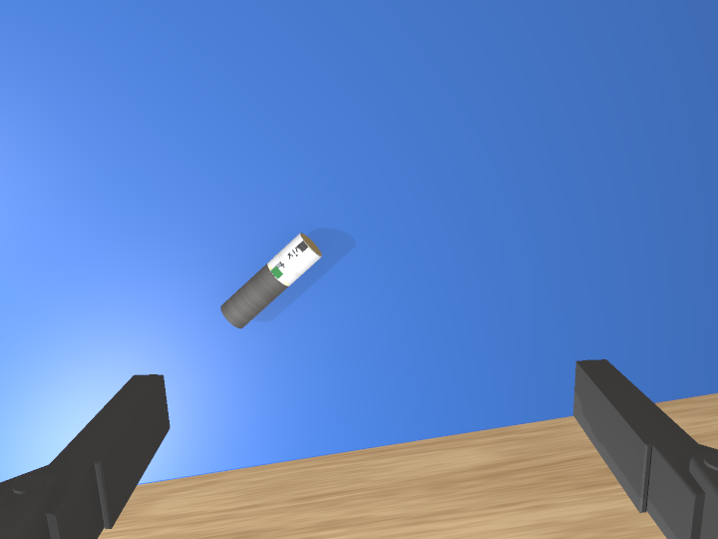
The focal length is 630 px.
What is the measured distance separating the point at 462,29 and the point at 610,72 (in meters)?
0.086

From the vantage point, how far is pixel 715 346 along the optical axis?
39.3 cm

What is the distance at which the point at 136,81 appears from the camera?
343mm

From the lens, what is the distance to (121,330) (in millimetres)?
383

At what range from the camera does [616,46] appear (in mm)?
342

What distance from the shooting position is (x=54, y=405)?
0.396 meters

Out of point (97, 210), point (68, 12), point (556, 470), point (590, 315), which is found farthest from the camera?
point (556, 470)

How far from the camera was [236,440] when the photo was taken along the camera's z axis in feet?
1.330

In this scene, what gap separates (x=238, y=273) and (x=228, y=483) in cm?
39.8

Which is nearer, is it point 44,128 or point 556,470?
point 44,128

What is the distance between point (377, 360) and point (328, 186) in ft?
0.369

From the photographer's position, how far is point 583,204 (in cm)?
36.6

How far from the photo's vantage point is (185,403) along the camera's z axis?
1.303ft

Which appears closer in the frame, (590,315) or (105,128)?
(105,128)

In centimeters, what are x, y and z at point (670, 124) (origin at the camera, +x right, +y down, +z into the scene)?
(17.5, -8.2, 35.4)

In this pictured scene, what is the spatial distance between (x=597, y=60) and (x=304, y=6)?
161 millimetres

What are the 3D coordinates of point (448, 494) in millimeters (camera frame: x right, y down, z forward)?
(86, 217, 610)
